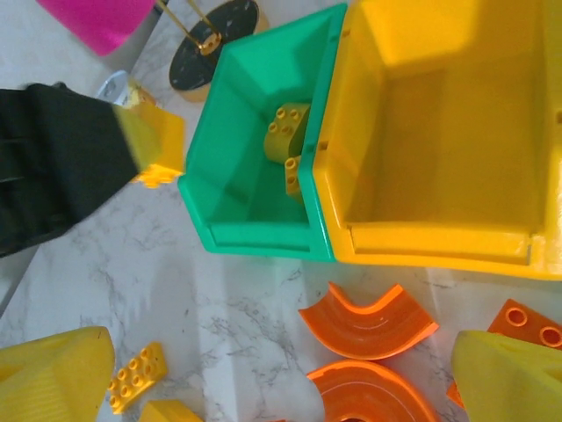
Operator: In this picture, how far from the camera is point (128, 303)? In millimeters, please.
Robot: 369 mm
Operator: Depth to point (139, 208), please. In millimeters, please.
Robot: 429 mm
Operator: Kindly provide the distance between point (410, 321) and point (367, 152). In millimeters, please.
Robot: 116 mm
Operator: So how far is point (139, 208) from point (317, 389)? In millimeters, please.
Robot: 308 mm
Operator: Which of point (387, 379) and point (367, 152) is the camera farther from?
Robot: point (367, 152)
